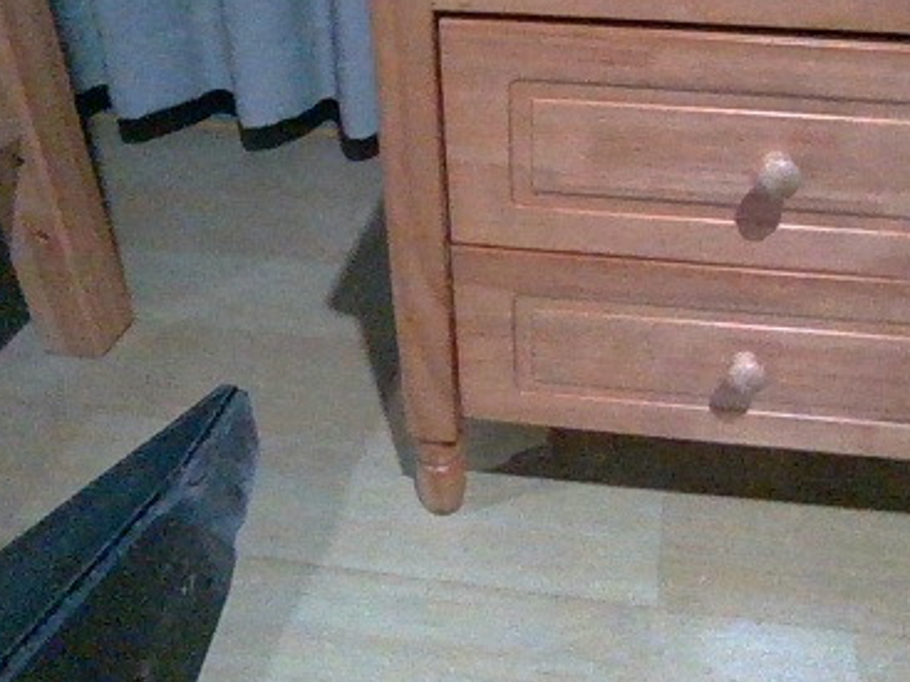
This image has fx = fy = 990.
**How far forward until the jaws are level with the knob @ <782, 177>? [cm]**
38.2

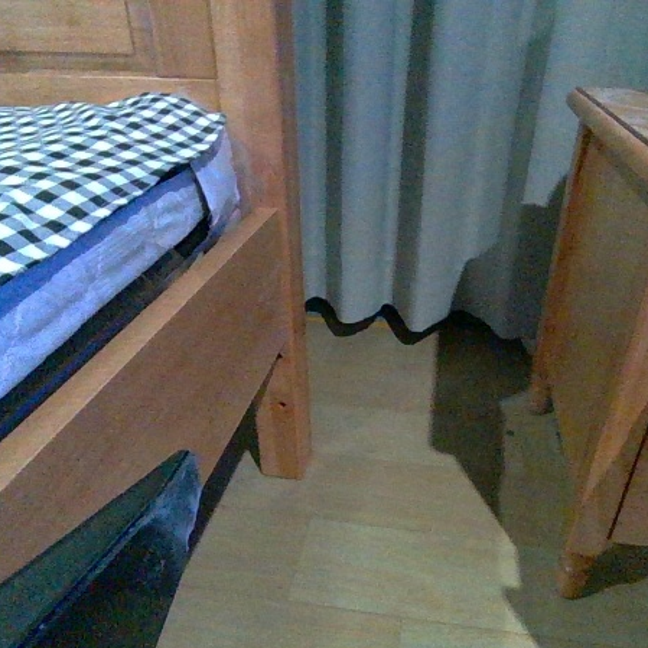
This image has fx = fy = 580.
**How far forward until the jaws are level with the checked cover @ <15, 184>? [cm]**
24.8

